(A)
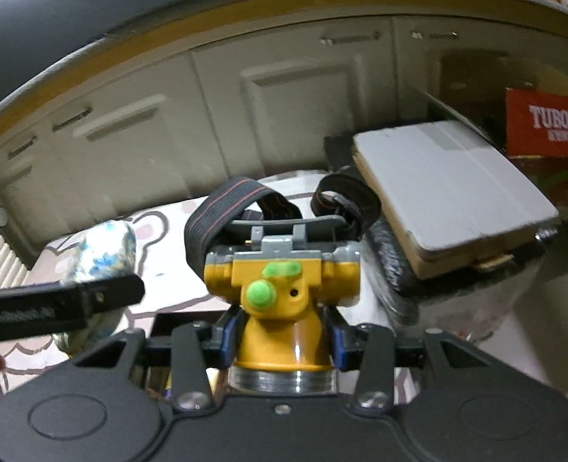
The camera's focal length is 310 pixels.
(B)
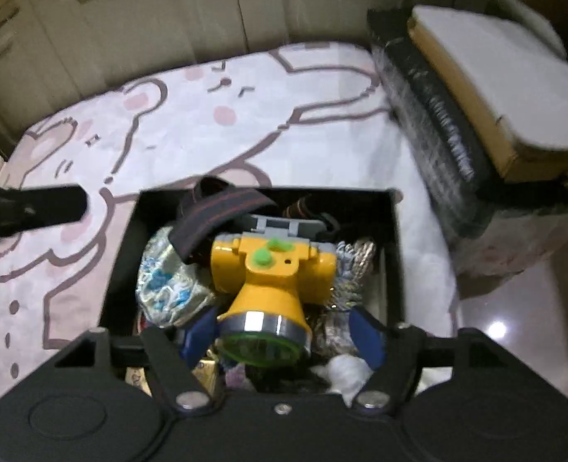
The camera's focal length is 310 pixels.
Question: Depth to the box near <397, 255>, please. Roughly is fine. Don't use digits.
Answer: nineteen centimetres

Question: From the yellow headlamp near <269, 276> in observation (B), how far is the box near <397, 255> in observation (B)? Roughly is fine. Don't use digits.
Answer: eight centimetres

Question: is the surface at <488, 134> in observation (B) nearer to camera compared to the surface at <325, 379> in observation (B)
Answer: no

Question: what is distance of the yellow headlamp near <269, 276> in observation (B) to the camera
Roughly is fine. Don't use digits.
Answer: sixteen centimetres

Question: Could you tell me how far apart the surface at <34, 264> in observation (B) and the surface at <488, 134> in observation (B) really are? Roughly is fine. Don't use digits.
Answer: fifty centimetres

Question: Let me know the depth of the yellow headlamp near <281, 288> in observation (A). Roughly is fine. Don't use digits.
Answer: eleven centimetres

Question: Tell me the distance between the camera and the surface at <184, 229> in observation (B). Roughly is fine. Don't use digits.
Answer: nineteen centimetres

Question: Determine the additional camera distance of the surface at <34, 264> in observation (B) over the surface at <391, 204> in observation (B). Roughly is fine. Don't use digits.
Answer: nine centimetres

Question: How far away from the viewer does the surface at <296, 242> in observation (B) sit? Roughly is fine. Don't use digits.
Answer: eighteen centimetres

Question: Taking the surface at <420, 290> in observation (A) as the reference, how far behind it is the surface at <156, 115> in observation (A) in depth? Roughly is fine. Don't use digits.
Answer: twenty-two centimetres

